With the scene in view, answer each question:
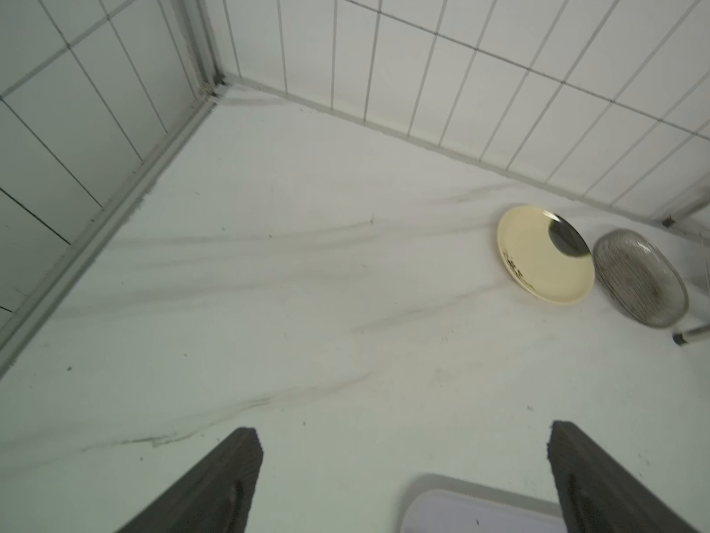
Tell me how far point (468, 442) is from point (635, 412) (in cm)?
23.0

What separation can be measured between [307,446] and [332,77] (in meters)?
0.482

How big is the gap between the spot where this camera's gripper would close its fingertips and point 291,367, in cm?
23.6

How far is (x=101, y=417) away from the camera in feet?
0.918

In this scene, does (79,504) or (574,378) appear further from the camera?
(574,378)

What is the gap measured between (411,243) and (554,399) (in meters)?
0.247

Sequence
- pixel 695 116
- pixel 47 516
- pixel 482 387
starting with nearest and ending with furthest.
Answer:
pixel 47 516, pixel 482 387, pixel 695 116

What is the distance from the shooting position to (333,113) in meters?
0.504

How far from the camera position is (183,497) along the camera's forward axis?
0.228ft

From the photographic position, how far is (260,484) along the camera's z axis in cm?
26.8

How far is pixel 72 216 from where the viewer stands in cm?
38.5

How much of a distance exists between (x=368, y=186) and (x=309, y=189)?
8.5 cm

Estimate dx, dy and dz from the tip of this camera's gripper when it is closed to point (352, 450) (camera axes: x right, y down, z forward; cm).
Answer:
(-1.1, 11.4, 19.1)

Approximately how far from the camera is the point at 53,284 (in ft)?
1.115

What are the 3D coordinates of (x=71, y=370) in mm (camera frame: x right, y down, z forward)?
(-252, 87, 295)

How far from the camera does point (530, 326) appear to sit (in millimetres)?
368

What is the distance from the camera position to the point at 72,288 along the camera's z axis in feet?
1.091

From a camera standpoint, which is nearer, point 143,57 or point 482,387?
point 482,387

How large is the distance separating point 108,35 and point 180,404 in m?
0.403

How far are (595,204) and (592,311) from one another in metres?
0.231

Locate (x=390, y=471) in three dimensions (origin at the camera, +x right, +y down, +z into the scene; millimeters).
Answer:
(35, 181, 280)

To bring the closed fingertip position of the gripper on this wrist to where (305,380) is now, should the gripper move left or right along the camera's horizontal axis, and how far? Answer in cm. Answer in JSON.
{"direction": "left", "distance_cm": 5.8}

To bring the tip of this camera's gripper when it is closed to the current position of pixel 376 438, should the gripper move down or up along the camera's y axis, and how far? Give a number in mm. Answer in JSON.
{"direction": "down", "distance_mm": 108}

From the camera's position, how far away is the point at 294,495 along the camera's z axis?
267mm

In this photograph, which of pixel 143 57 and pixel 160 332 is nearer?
pixel 160 332

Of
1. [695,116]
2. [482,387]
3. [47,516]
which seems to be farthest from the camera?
[695,116]

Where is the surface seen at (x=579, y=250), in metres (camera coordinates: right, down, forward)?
(0.355, -0.024, 0.435)
